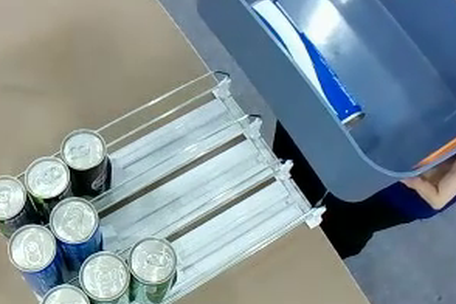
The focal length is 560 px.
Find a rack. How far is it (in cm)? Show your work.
Position in the image: (200, 182)
Edges: (100, 128), (197, 285)
Apparent size = sqrt((197 - 100)**2 + (285 - 128)**2) = 185 px
Real size ~ 25.9 cm
Depth = focal length * real size / apparent size = 560 * 25.9 / 185 = 78.4 cm
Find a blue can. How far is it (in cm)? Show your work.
Position in the image: (36, 255)
Edges: (19, 269), (56, 245)
Apparent size = sqrt((56 - 19)**2 + (269 - 245)**2) = 44 px
Real size ~ 4.8 cm
Depth = focal length * real size / apparent size = 560 * 4.8 / 44 = 61.1 cm
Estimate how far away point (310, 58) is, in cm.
52.5
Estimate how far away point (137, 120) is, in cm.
78.5
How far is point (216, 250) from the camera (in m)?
0.727
